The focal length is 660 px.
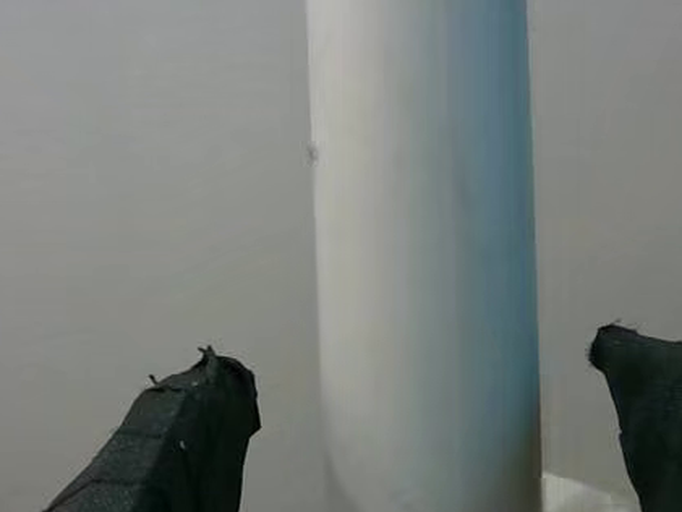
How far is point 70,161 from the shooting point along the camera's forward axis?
36.3cm

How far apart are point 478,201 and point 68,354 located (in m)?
0.352

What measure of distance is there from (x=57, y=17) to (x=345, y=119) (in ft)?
1.017

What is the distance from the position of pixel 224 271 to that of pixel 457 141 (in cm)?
30.0

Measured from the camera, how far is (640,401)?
0.089 m

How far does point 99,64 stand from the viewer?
0.352m

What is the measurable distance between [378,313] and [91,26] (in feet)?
1.034

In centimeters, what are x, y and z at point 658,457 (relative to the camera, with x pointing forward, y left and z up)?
(8.2, -4.1, -2.6)

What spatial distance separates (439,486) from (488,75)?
55 millimetres

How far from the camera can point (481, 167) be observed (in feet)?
0.288

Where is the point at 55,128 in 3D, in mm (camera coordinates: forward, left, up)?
(360, 149, 66)

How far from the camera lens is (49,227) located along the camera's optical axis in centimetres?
37.2

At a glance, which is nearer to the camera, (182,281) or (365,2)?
(365,2)

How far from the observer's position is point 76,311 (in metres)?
0.381

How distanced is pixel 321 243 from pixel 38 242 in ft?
1.054

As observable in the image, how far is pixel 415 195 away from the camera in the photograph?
0.086m

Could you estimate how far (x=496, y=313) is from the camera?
89mm

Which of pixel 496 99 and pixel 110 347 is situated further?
pixel 110 347

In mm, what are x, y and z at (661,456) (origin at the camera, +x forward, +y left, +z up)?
(81, -41, -26)

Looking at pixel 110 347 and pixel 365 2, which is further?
pixel 110 347

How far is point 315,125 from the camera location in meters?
0.096
